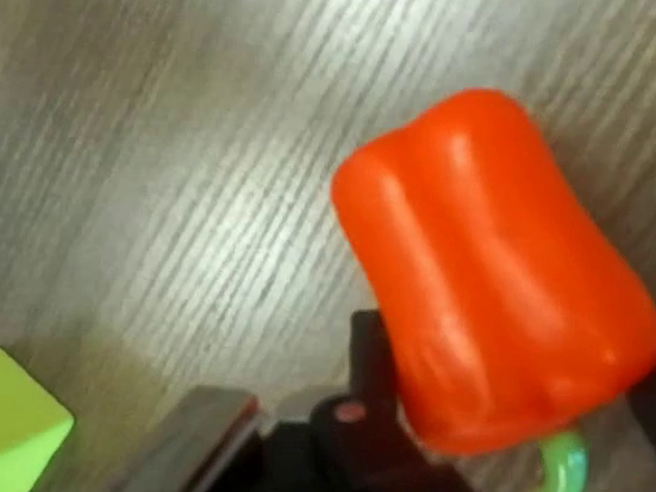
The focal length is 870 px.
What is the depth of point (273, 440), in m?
0.126
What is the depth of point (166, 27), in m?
0.201
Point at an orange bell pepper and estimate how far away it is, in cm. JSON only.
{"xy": [524, 325], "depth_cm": 14.3}
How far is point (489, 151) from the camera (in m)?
0.147
